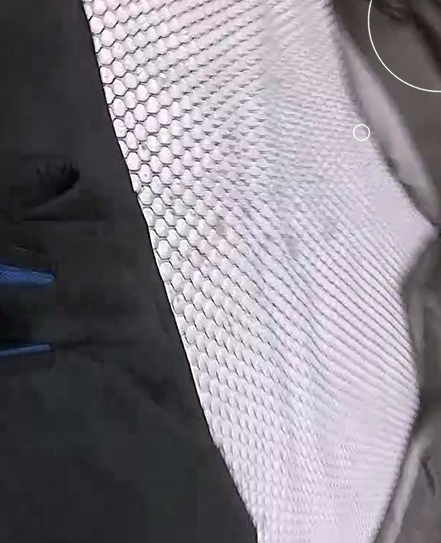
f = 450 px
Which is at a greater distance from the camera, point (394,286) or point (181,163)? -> Point (394,286)
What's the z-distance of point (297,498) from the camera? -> Approximately 0.329 metres
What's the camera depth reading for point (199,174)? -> Approximately 0.241 metres
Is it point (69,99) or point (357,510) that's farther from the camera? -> Point (357,510)
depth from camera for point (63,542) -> Approximately 0.142 metres
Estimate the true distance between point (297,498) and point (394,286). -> Approximately 0.227 metres
